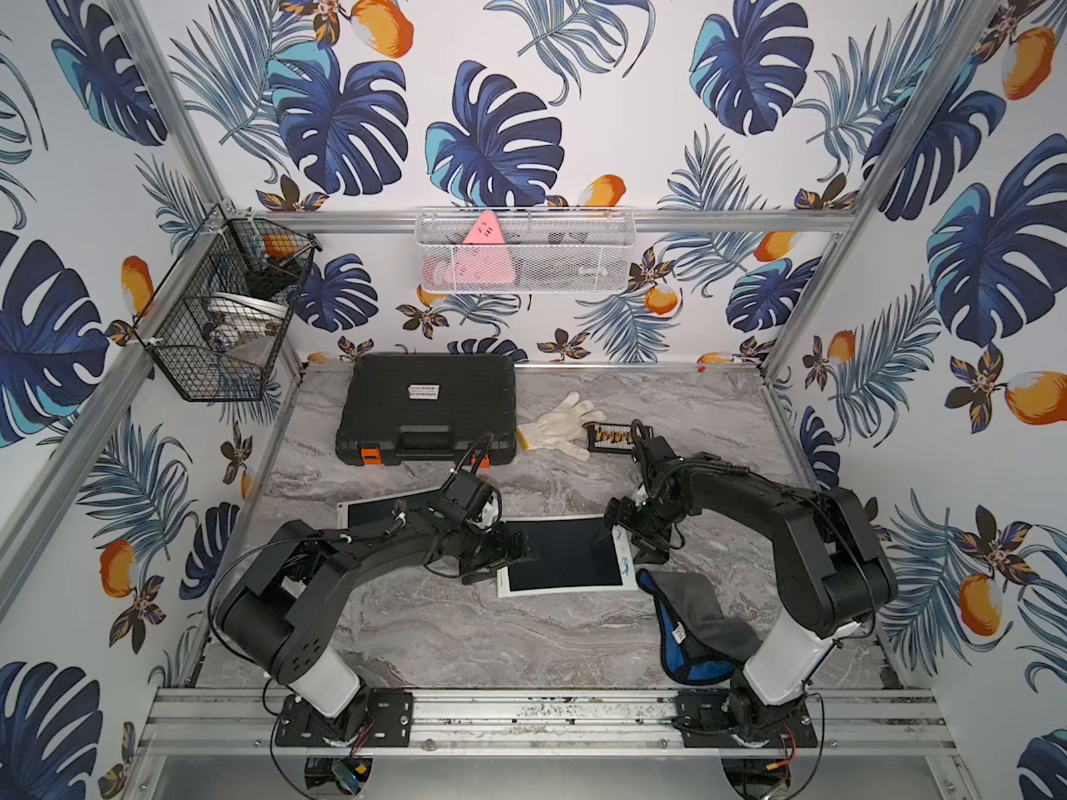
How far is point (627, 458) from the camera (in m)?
1.071
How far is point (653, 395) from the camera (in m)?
1.191
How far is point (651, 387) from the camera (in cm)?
120.6
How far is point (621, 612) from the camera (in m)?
0.871
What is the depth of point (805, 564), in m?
0.490
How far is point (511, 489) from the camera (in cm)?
102.4
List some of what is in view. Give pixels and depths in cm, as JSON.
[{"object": "black plastic tool case", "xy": [431, 408], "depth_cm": 107.2}, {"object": "white knit work glove", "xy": [563, 427], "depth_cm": 112.1}, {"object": "aluminium base rail", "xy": [857, 723], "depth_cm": 77.9}]
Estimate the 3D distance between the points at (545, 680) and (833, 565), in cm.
48.1
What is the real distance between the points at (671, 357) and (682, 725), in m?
0.826
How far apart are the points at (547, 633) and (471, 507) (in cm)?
27.5
